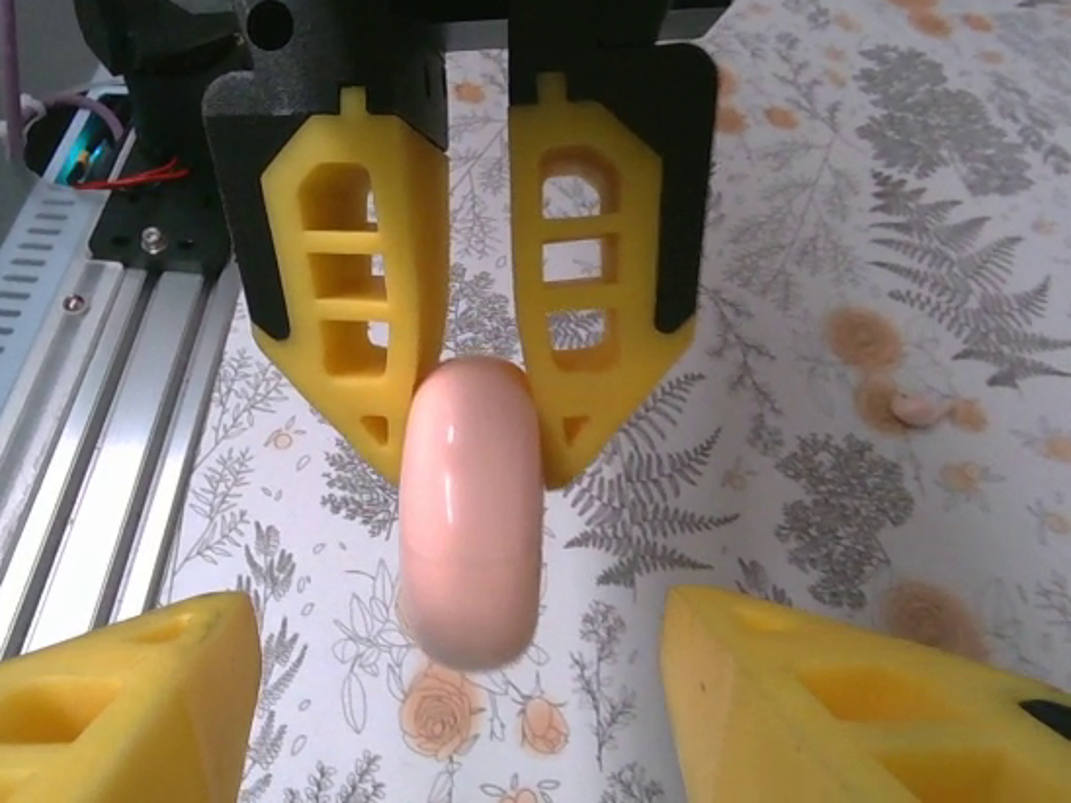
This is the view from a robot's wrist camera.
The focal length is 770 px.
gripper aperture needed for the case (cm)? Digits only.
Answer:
2.0
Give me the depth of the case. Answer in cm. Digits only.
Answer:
10.1
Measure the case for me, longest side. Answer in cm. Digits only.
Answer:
4.6
